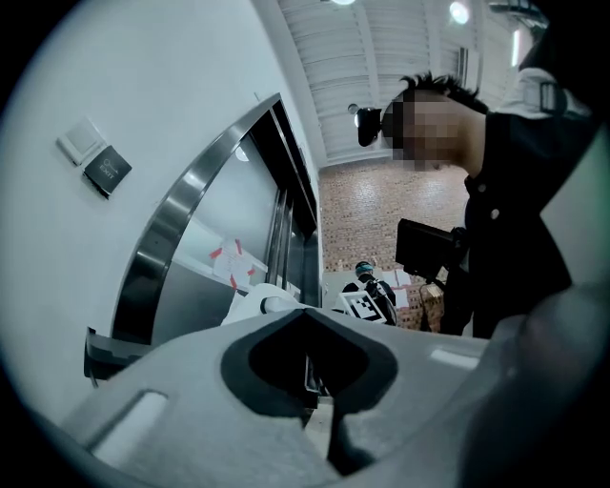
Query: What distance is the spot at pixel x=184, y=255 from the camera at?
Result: 49.1 cm
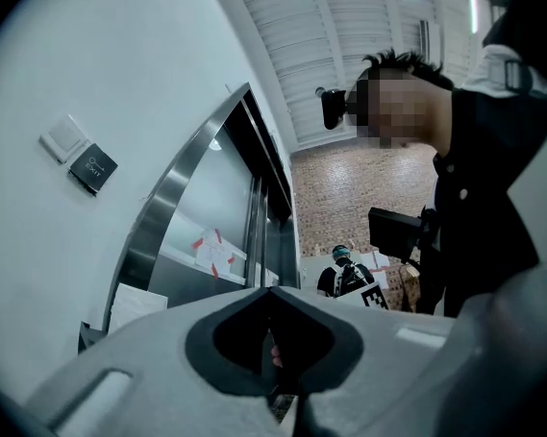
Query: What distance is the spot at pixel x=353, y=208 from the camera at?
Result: 280.6 cm
